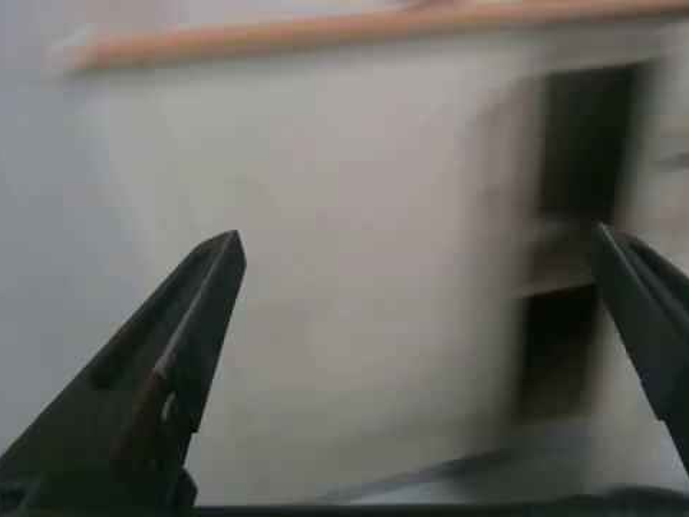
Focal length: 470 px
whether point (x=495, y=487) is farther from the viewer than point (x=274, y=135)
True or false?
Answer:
True.
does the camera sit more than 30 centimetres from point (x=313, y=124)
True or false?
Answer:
True.
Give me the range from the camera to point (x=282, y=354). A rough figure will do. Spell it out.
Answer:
Fifty-nine centimetres.
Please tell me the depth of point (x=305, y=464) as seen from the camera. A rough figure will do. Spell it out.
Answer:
Seventy centimetres.
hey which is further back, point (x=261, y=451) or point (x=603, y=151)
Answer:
Point (x=261, y=451).
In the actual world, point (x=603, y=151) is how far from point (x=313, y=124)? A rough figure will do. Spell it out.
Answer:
Thirty-five centimetres.
